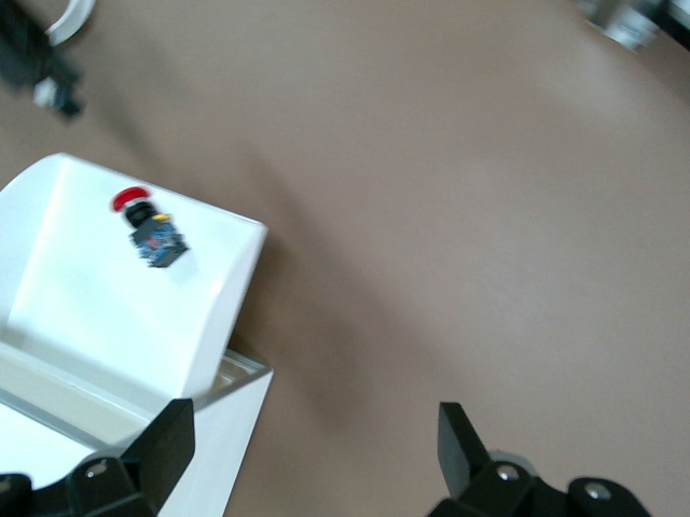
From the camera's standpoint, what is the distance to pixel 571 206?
468 mm

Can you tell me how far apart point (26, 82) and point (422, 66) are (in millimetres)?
426

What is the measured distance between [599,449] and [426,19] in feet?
1.774

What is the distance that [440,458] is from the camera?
14.5 centimetres

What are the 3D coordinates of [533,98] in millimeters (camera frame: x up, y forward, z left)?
(189, 482, -216)

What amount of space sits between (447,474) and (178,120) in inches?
23.31

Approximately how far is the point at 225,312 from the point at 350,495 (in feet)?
0.964

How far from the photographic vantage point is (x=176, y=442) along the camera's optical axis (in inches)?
5.30

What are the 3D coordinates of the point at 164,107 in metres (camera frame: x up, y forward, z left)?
(0.219, 0.592, 0.262)

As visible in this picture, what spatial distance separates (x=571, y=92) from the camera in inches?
18.63

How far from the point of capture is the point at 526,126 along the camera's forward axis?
48.3 centimetres

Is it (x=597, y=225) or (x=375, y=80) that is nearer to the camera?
(x=597, y=225)

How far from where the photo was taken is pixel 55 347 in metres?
0.442

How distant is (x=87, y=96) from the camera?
0.623 metres

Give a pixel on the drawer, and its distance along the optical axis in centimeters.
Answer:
(86, 311), 43.8 centimeters

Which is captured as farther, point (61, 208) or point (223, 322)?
point (61, 208)

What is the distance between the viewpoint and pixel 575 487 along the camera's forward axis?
0.098 meters
